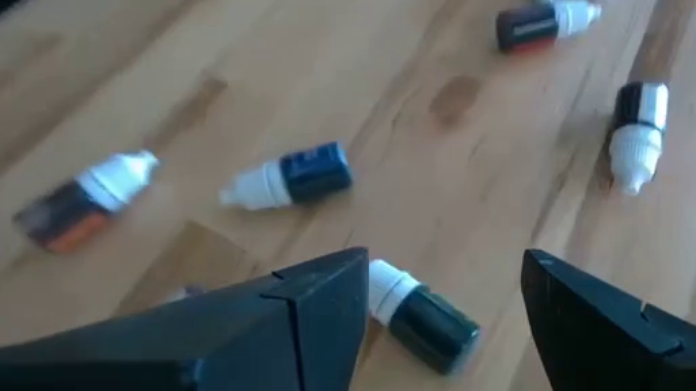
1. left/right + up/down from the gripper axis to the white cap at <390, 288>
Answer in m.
left by 0.017, then down by 0.024
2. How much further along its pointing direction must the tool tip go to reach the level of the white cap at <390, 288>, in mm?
26
